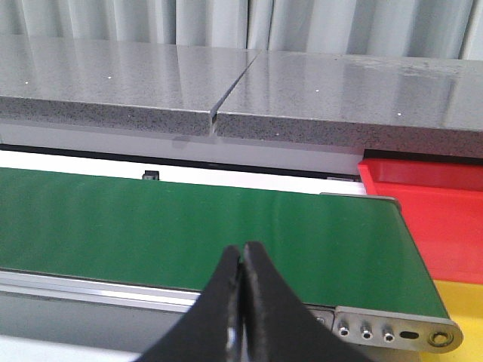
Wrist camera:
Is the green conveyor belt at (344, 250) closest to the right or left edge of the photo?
right
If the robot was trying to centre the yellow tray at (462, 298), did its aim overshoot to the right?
no
